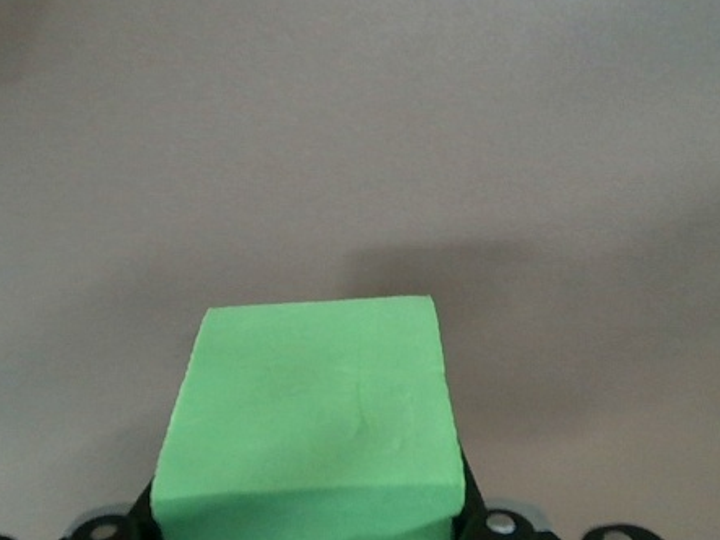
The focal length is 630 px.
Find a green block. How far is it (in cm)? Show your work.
Location: (309, 482)
Edges: (160, 458), (460, 458)
Size in pixels = 460 - 160 = 300 px
Actual size ~ 5.8 cm
Distance from the camera = focal length * actual size / size in pixels = 630 * 5.8 / 300 = 12.2 cm
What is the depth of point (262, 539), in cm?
11.6
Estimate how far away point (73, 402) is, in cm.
24.2
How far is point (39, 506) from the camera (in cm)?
25.4
